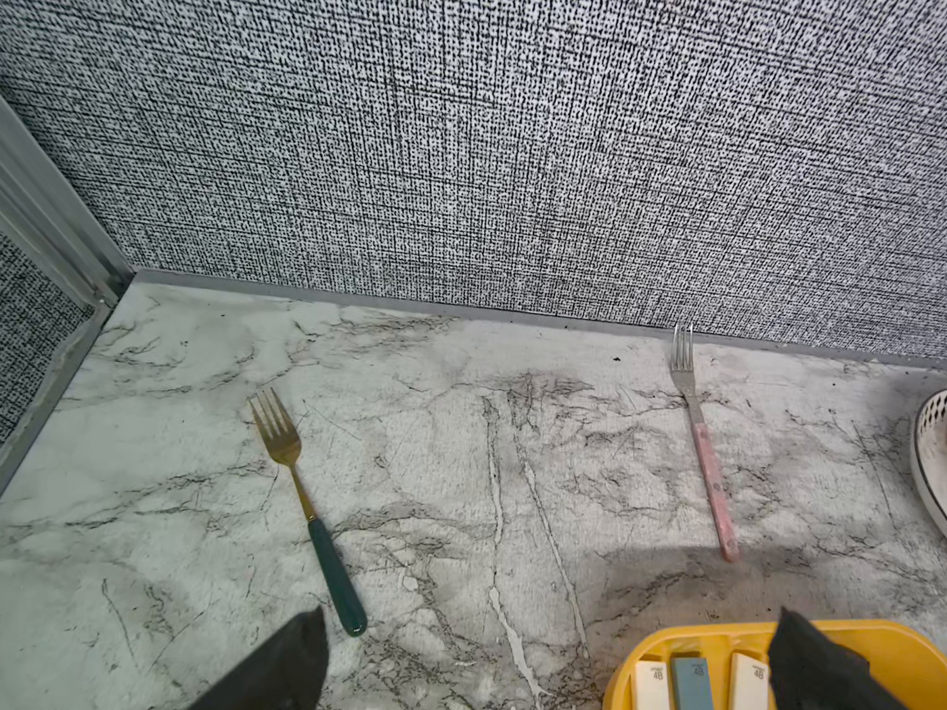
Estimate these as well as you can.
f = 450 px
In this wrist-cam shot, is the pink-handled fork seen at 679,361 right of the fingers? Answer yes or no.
Yes
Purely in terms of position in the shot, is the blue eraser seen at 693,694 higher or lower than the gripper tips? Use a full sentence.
In the shot, the blue eraser seen at 693,694 appears lower than the gripper tips.
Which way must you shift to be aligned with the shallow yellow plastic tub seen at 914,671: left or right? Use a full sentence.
In the photo, the shallow yellow plastic tub seen at 914,671 is found to the right of the gripper.
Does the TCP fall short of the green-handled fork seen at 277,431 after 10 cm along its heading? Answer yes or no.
Yes
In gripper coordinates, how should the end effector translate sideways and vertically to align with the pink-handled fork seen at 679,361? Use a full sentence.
In the gripper's own frame, pointing the fingers straight at the pink-handled fork seen at 679,361 calls for a shift of 14.3 cm to the right and 10.8 cm down.
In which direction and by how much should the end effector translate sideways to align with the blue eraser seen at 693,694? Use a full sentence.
With respect to the gripper tips, the lateral displacement of the blue eraser seen at 693,694 is 10.3 cm to the right.
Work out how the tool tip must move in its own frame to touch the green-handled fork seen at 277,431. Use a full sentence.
The fingertips will meet the green-handled fork seen at 277,431 after a gripper-frame move of 20.6 cm to the left, 11.2 cm down and 24.0 cm forward.
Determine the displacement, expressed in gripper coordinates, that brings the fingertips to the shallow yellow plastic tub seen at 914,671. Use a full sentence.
In the end effector's own frame, reaching the shallow yellow plastic tub seen at 914,671 takes a move of 25.7 cm to the right, 22.2 cm down and 12.9 cm forward.
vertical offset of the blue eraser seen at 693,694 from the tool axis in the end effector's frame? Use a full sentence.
The up/down offset of the blue eraser seen at 693,694 from the tool axis, in the gripper frame, is 22.6 cm down.
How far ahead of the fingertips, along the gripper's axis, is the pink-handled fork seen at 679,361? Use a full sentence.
The pink-handled fork seen at 679,361 lies ahead of the gripper tips, along the gripper axis, by 35.3 cm.
